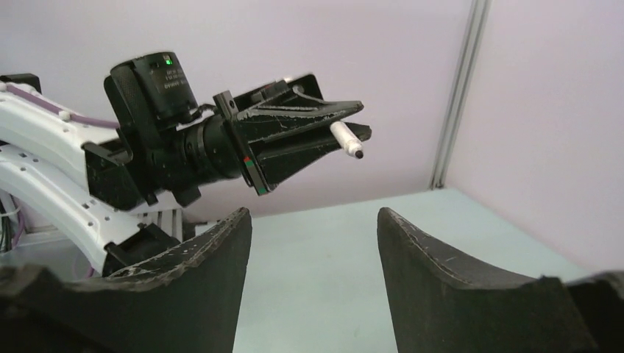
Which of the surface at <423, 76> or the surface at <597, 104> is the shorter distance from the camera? The surface at <597, 104>, it seems.
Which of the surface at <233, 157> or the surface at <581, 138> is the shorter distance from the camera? The surface at <233, 157>, it seems.
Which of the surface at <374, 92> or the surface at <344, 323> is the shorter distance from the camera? The surface at <344, 323>, it seems.
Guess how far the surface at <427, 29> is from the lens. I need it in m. About 0.754 m.
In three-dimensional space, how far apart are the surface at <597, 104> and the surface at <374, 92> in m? I'd say 0.431 m.
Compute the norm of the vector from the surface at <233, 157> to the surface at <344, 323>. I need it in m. Straight line: 0.341 m.
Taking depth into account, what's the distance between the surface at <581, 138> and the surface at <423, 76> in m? Close to 0.362 m.
